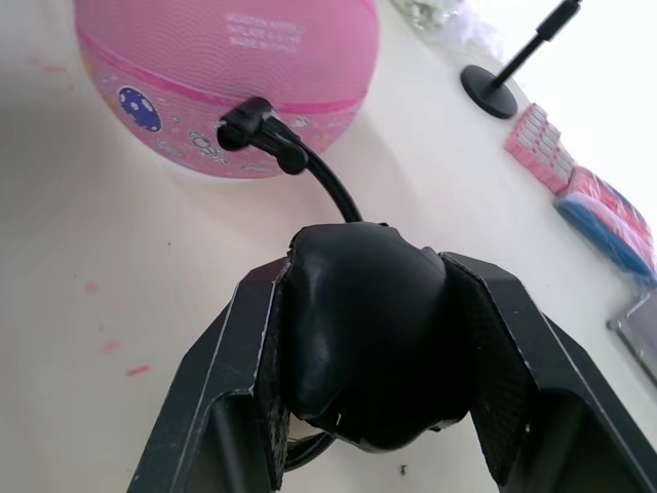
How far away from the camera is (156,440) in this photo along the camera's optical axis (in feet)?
0.178

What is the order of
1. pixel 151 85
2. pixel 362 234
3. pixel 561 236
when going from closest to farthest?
pixel 362 234, pixel 151 85, pixel 561 236

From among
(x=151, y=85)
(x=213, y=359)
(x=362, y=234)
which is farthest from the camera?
(x=151, y=85)

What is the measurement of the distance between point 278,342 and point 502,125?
1.964ft

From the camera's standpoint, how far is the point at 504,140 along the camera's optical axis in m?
0.557

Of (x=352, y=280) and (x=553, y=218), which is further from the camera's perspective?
(x=553, y=218)

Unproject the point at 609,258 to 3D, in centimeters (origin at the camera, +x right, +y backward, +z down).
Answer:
(36.5, -51.2, 1.9)

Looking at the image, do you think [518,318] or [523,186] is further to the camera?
[523,186]

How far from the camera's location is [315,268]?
0.254ft

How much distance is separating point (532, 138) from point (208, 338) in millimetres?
612

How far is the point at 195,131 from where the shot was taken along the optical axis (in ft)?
0.684

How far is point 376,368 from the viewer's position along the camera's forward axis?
7.0 centimetres

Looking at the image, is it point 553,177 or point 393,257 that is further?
point 553,177

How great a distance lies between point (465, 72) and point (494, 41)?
93 millimetres

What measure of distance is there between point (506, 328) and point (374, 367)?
23 mm

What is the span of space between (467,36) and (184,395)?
0.650 metres

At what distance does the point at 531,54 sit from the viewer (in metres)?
0.530

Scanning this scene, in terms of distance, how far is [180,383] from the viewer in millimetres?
60

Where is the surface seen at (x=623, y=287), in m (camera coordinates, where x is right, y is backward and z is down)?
(0.372, -0.497, 0.055)

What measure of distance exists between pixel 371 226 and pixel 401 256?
13 mm

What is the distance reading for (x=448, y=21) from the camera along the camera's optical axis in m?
0.566

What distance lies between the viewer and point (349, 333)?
71mm

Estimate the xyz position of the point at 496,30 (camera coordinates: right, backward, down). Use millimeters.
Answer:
(256, -601, -324)
